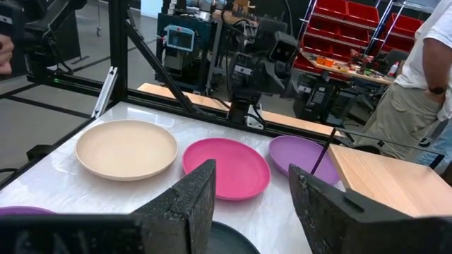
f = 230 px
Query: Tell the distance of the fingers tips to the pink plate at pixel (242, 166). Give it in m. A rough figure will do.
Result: 0.42 m
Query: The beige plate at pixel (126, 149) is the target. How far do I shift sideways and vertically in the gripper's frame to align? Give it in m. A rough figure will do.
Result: 0.23 m to the left; 0.16 m down
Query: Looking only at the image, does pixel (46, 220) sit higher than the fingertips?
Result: no
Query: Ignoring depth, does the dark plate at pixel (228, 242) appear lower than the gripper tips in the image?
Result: yes
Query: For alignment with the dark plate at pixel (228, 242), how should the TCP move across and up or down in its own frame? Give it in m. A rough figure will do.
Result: 0.01 m to the left; 0.23 m down
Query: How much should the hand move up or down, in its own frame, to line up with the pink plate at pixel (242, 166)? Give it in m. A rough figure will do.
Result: 0.21 m down
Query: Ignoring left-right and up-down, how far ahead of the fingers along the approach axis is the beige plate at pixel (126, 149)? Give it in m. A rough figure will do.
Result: 0.35 m
